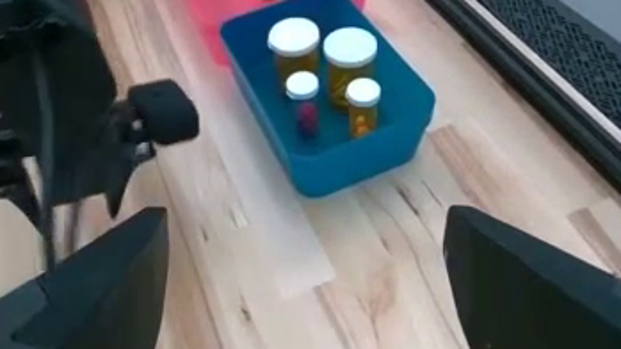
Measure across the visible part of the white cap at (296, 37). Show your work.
Real size ≈ 4.7 cm
Endpoints: (269, 37), (319, 37)
Size in pixels = 319 − 269 = 50 px
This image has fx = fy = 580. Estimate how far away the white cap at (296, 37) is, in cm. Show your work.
Depth = focal length × real size / size in pixels = 580 × 4.7 / 50 = 54.5 cm
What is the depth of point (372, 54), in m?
0.494
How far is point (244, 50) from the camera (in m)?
0.597
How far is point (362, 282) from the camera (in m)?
0.429
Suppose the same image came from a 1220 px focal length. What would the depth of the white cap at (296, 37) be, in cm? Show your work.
Depth = focal length × real size / size in pixels = 1220 × 4.7 / 50 = 114.7 cm
